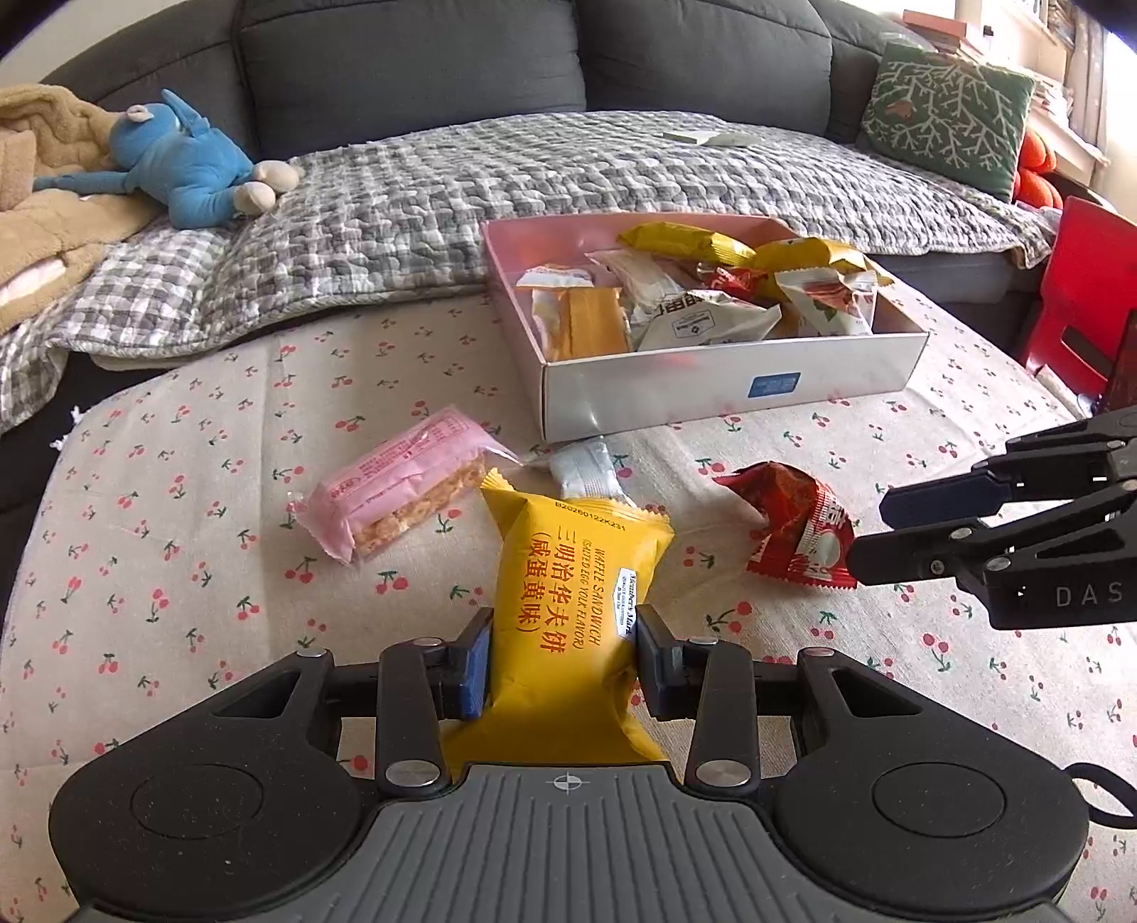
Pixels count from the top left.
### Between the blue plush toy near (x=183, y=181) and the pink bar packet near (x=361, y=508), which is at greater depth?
the blue plush toy

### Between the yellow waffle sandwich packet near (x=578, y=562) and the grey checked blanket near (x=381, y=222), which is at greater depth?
the grey checked blanket

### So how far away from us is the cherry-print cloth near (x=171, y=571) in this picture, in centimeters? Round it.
20 centimeters

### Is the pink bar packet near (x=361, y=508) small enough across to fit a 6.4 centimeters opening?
yes

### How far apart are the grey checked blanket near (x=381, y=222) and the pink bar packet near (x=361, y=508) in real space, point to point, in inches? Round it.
11 inches

